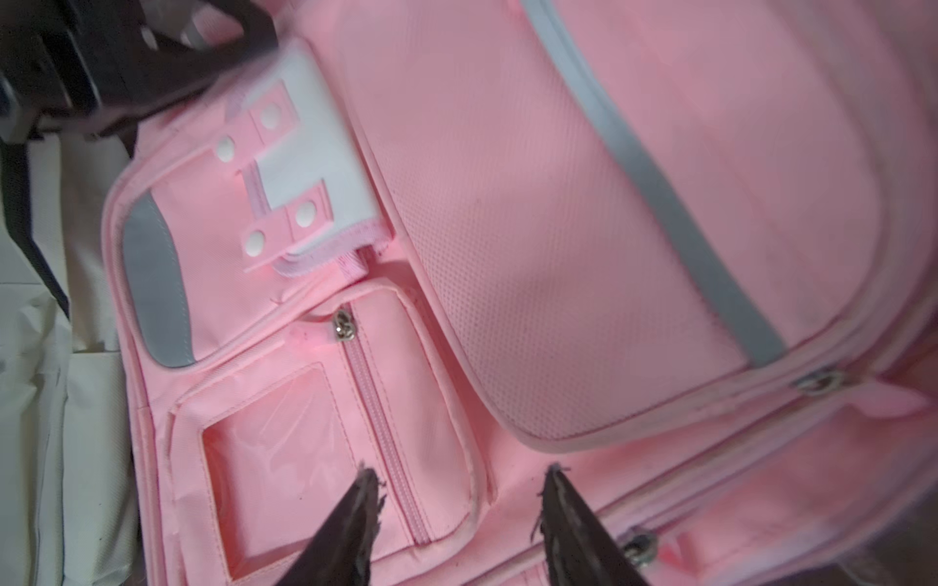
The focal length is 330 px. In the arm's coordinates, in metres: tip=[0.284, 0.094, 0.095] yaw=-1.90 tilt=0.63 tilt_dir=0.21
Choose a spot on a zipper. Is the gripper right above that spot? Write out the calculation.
Zipper: at (343, 320)
Spot straight below the gripper: (499, 430)
Offset right in the image ≈ -0.071 m
Offset up in the image ≈ 0.042 m
Image right, in the arm's axes = (cos(yaw), sin(yaw)) = (cos(-1.90), sin(-1.90)) = (-0.323, -0.946)
Image up, in the arm's axes = (-sin(yaw), cos(yaw)) = (0.946, -0.323)
Move = offset right * image right + offset up * image up = -0.071 * (-0.323, -0.946) + 0.042 * (0.946, -0.323) = (0.063, 0.054) m
New position = tip + move = (0.284, 0.094) + (0.063, 0.054) = (0.347, 0.148) m
Length of the move = sqrt(0.063^2 + 0.054^2) = 0.083 m
Lined up (within 0.02 m)? 0.083 >= 0.02, so no
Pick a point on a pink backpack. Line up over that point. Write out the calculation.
Pink backpack: at (503, 237)
Spot straight below the gripper: (499, 430)
Offset right in the image ≈ 0.005 m
Offset up in the image ≈ 0.075 m
Image right, in the arm's axes = (cos(yaw), sin(yaw)) = (cos(-1.90), sin(-1.90)) = (-0.323, -0.946)
Image up, in the arm's axes = (-sin(yaw), cos(yaw)) = (0.946, -0.323)
Move = offset right * image right + offset up * image up = 0.005 * (-0.323, -0.946) + 0.075 * (0.946, -0.323) = (0.069, -0.029) m
New position = tip + move = (0.284, 0.094) + (0.069, -0.029) = (0.353, 0.065) m
Length of the move = sqrt(0.069^2 + (-0.029)^2) = 0.075 m
Lined up before the move (within 0.02 m)? 0.075 >= 0.02, so no
